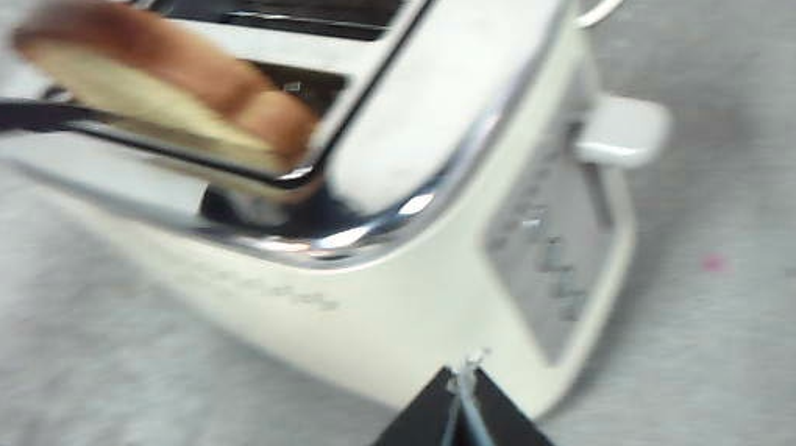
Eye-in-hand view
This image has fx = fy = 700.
Question: Give the lateral move that would center the gripper on the button. A rough figure will do. Say it as you would aloud.
Answer: right: fifty-six millimetres

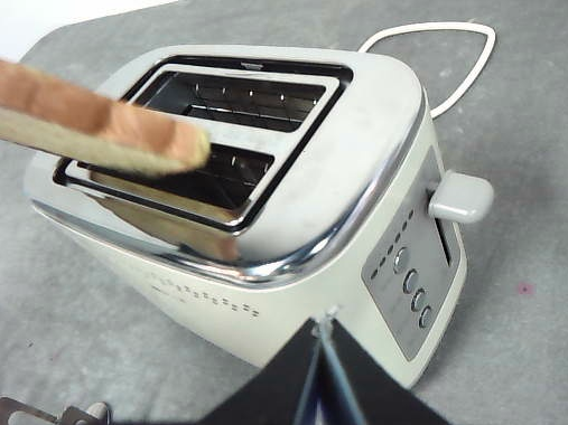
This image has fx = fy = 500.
Question: Give the lateral move that would center the gripper on the button. A rough figure will do. Say it as you would aloud.
Answer: right: thirty-seven millimetres

